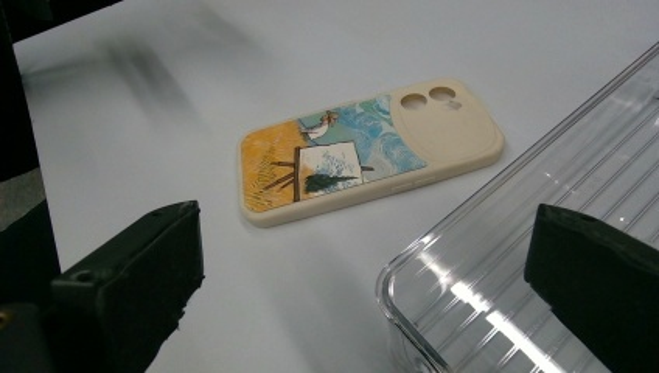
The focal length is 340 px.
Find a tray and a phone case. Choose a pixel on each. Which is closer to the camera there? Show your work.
Tray: at (474, 324), depth ≈ 15.5 cm
Phone case: at (390, 143), depth ≈ 21.6 cm
Comparison: 15.5 < 21.6
Closer to the camera: tray
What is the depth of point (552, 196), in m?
0.186
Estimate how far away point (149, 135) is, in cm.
28.3
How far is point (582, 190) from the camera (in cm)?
18.5
